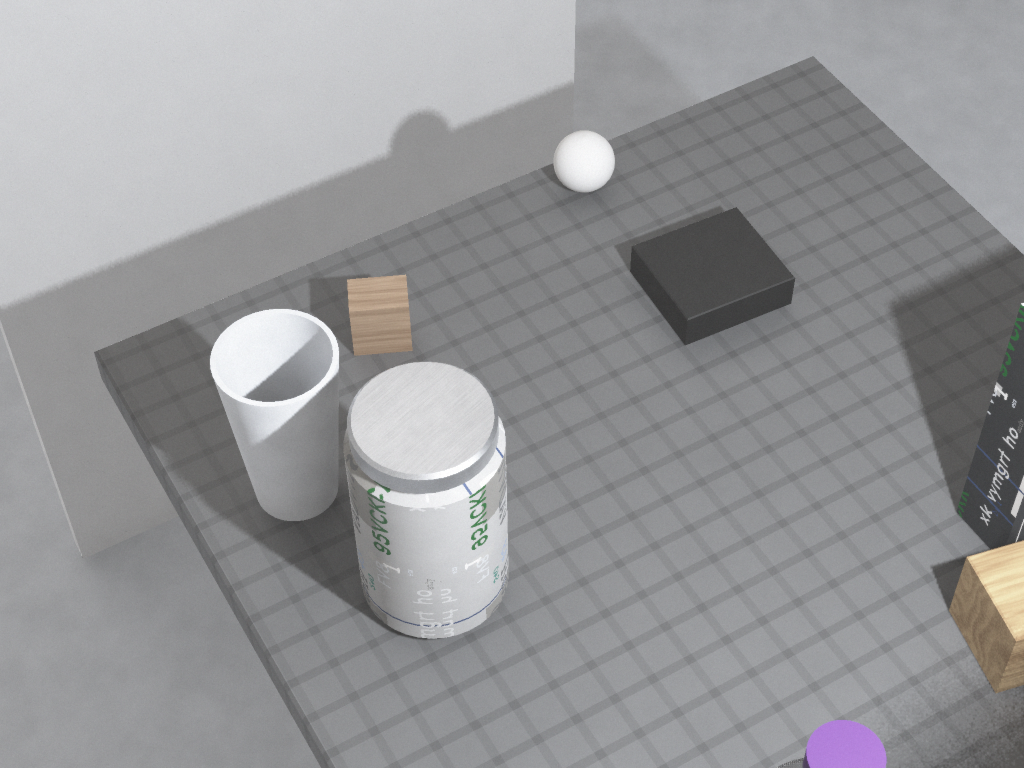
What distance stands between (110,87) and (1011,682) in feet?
2.70

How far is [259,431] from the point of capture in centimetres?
92.9

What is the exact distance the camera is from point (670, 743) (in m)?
0.91

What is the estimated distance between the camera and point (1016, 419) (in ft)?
2.99

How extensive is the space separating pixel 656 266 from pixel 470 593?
0.27m

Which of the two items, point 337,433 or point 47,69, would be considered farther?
point 47,69

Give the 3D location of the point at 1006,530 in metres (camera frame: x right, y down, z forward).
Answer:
(0.266, 0.079, 0.962)

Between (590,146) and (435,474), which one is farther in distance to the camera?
(590,146)

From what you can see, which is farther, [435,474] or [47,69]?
[47,69]

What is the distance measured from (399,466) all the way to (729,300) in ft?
1.00

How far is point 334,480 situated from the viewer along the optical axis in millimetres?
998

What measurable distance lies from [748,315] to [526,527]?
20.4 centimetres

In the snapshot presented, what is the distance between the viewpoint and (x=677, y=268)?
1.09 metres

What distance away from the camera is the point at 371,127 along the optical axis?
155.7 centimetres

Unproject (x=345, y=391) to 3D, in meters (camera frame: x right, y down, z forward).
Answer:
(-0.099, 0.004, 1.062)

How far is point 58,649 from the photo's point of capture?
169.3 cm

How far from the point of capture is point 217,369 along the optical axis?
3.045 ft
